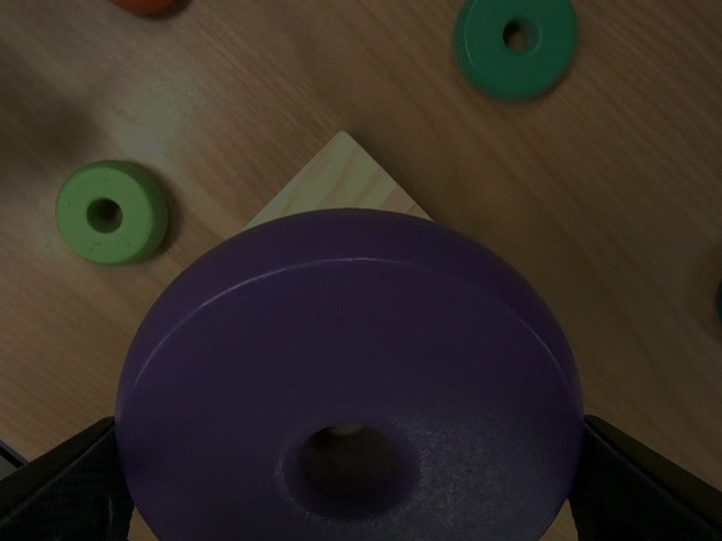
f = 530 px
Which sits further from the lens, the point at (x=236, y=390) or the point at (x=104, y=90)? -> point at (x=104, y=90)
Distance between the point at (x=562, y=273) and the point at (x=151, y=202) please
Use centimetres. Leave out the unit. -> 21.8
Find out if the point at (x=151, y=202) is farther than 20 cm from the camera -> yes
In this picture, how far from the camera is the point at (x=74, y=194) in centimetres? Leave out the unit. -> 24.8
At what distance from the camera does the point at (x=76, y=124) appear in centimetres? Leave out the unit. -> 26.0
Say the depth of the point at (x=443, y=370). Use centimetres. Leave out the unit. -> 8.2
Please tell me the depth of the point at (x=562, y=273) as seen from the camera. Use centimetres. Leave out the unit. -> 28.8
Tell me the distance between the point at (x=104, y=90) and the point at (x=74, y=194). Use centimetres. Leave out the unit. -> 5.6
